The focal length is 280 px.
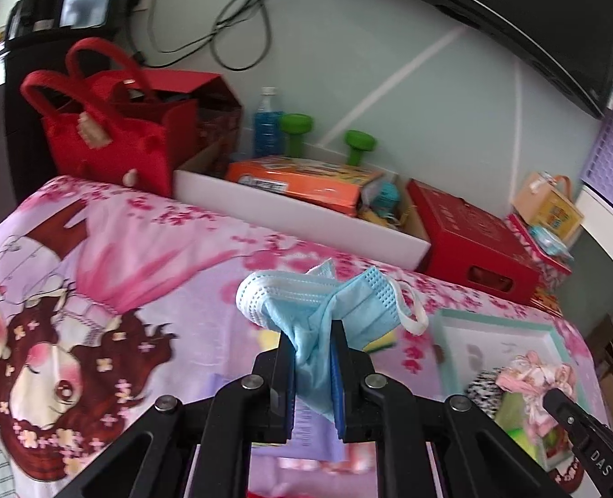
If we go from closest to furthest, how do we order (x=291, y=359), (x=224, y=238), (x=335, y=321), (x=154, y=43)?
(x=291, y=359), (x=335, y=321), (x=224, y=238), (x=154, y=43)

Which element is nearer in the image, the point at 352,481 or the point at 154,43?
the point at 352,481

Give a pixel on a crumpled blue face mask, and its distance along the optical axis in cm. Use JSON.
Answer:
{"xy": [310, 304], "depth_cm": 12.0}

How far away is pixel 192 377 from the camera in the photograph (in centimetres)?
19.6

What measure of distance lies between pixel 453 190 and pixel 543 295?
39.0 cm

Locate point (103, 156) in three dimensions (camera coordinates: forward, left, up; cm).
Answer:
(35.4, 33.7, 15.7)

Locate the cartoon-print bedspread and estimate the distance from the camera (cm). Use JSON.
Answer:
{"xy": [97, 290], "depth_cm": 22.2}

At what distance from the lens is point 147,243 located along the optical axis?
295 mm

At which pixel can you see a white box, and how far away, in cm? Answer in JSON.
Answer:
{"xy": [301, 213], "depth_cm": 39.8}

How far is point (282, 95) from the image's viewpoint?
0.584 m

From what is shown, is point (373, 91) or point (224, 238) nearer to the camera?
point (224, 238)

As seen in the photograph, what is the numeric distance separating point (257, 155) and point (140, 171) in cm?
30.0

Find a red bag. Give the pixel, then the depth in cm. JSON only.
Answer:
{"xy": [120, 136], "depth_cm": 32.4}

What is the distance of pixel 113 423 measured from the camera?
0.457ft

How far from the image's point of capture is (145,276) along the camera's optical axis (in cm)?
25.9

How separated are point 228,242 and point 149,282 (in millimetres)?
113

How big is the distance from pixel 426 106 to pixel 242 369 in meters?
0.655

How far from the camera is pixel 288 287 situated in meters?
0.121

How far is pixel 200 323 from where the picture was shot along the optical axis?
9.41 inches

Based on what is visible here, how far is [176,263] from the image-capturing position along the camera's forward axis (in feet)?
0.942

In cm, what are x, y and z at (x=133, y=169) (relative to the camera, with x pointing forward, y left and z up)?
(37.1, 27.6, 12.9)
